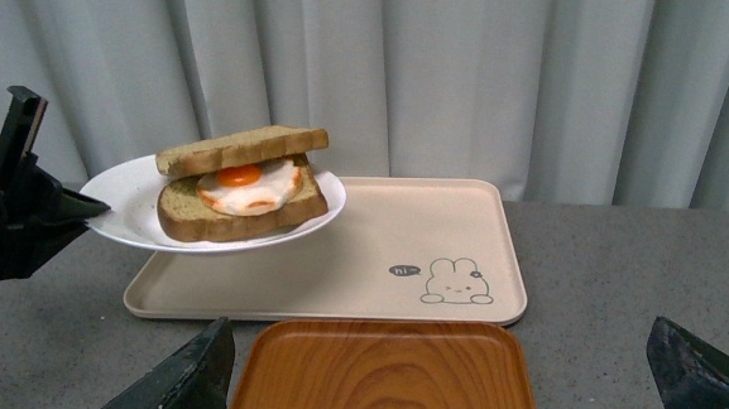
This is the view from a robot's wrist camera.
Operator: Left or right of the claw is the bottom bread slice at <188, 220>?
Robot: left
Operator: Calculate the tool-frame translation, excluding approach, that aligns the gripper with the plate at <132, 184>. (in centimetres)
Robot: left: 24.7, then down: 13.6
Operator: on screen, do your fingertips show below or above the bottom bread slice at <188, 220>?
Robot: below
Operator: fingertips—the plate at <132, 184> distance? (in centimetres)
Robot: 44.1
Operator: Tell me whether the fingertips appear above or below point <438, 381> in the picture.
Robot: above
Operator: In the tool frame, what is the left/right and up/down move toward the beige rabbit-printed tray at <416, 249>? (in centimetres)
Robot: right: 1.9, then down: 23.5
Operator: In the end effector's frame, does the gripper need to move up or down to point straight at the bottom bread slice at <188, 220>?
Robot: down
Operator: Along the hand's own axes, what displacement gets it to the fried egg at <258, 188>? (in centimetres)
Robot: left: 11.7, then down: 11.7, then forward: 29.3
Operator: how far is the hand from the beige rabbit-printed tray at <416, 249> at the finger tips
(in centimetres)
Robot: 44.8
